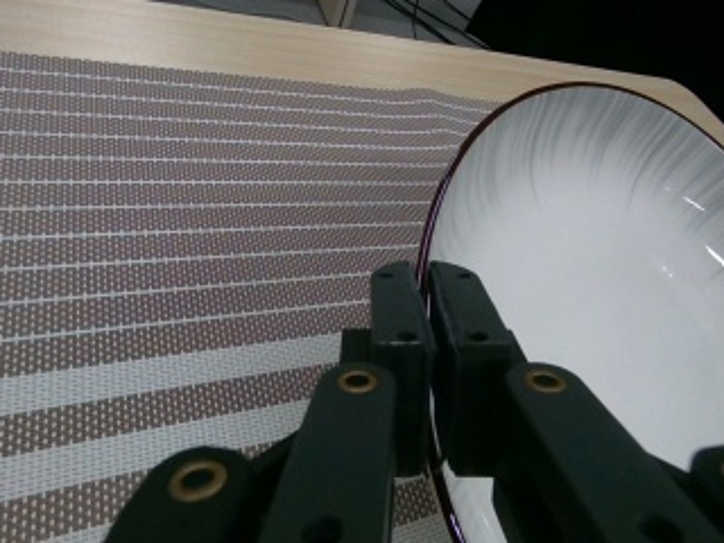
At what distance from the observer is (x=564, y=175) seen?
180 millimetres

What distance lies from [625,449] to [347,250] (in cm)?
16.5

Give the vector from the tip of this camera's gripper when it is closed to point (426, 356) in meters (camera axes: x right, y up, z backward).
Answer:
(-0.004, -0.006, 0.036)

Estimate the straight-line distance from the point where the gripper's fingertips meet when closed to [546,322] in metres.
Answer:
0.079

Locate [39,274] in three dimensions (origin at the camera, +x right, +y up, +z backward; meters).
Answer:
(-0.107, -0.001, -0.166)

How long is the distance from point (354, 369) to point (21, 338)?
0.130 m

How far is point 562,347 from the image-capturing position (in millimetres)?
172

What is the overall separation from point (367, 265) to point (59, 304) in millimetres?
113

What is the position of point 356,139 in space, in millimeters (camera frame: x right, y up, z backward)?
(-3, 69, -258)

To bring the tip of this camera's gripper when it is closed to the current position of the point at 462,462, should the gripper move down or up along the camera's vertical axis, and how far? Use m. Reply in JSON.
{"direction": "down", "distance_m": 0.023}

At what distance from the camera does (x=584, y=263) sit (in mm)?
182

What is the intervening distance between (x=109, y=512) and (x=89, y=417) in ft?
0.091

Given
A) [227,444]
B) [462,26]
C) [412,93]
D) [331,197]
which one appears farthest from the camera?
[462,26]

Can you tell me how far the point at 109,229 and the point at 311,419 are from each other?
0.152 metres

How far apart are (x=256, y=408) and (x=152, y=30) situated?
0.677 feet

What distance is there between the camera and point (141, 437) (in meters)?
0.148

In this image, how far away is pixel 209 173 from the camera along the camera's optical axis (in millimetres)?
214

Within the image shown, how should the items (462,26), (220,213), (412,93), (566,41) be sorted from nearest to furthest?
(220,213) < (412,93) < (566,41) < (462,26)

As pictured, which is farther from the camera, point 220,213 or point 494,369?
point 220,213

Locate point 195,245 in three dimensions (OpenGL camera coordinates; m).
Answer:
(-0.064, 0.010, -0.191)

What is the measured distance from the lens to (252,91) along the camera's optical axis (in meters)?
0.254

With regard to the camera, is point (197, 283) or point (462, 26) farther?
point (462, 26)

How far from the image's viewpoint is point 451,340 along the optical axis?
0.080 m

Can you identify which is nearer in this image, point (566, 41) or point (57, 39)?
point (57, 39)

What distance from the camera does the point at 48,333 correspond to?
0.156 m

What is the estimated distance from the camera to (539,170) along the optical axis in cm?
17.5

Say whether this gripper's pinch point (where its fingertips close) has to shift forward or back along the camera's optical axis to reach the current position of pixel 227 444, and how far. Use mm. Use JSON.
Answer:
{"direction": "forward", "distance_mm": 40}
